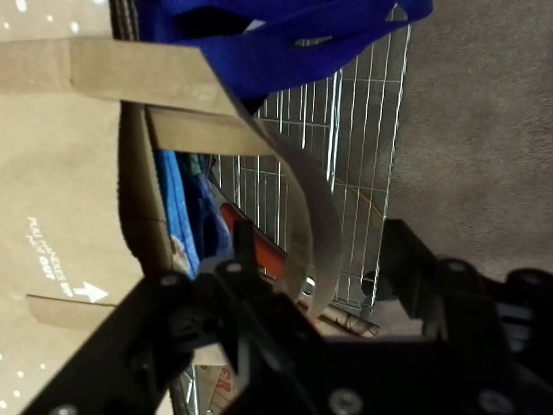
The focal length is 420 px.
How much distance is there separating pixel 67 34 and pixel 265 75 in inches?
3.35

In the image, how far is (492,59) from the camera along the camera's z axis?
100.3 cm

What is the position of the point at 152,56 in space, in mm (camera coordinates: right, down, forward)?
(-41, -50, 137)

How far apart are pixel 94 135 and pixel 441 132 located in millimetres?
1089

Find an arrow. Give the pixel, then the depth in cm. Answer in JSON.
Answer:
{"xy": [90, 291], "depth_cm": 18.5}

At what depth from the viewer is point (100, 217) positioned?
16.6cm

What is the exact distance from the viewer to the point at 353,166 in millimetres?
1228

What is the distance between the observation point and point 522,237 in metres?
1.13

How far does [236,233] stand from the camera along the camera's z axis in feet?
0.50

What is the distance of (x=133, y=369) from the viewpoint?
3.35 inches

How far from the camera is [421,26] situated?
104.3cm

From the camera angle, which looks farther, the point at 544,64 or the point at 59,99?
the point at 544,64

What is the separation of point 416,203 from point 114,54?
3.820 ft

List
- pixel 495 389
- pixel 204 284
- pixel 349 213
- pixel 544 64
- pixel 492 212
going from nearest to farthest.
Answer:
pixel 495 389 < pixel 204 284 < pixel 544 64 < pixel 492 212 < pixel 349 213

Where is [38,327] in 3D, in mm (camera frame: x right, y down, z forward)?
(-121, 61, 206)

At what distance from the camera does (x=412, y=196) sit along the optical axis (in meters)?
1.21

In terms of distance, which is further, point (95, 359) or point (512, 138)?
point (512, 138)

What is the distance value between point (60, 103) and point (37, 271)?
82 millimetres
